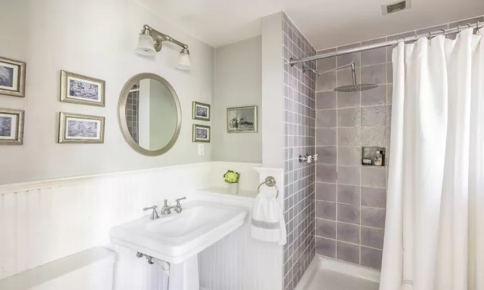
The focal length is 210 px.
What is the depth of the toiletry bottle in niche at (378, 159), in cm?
211.7
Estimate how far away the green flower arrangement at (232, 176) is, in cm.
196.9
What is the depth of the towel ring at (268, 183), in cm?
161.7
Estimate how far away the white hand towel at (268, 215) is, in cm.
153.6
